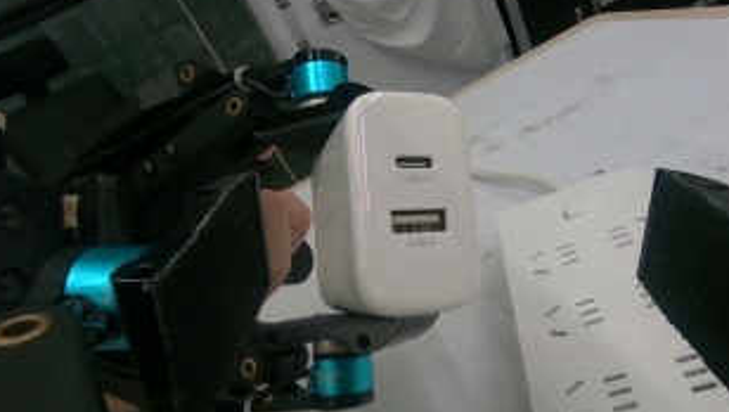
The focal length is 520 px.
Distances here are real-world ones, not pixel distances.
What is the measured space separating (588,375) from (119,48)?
211.1 cm

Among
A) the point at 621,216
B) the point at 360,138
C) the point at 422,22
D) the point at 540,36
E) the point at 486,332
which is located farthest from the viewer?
the point at 540,36

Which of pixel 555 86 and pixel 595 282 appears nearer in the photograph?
pixel 595 282

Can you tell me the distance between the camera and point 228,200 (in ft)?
0.302

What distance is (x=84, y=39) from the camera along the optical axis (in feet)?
6.368

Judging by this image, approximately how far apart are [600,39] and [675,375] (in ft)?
1.679

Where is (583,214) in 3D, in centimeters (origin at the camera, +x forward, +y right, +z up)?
(25.7, 11.4, -0.4)

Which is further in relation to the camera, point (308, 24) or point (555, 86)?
point (308, 24)

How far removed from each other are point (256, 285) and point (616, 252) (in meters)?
0.181

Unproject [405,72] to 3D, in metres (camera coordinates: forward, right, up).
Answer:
(1.860, 0.153, 0.478)

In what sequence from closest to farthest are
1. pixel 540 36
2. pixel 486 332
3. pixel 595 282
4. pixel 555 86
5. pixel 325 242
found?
pixel 325 242
pixel 595 282
pixel 486 332
pixel 555 86
pixel 540 36

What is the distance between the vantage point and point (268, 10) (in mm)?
1765

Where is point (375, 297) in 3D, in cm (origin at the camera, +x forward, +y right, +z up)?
(10.2, 0.2, -1.8)

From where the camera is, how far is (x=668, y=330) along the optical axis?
6.91 inches

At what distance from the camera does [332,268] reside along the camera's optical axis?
12.0 centimetres

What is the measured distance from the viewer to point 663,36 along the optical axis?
19.48 inches

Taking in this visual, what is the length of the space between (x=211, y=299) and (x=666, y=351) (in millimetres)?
159

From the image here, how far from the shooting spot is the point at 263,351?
0.437 ft

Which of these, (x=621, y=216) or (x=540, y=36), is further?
(x=540, y=36)

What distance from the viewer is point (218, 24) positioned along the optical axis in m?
1.908

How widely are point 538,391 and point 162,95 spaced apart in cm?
16.1

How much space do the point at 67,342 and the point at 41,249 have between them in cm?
10.7

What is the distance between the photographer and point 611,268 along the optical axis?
8.49 inches
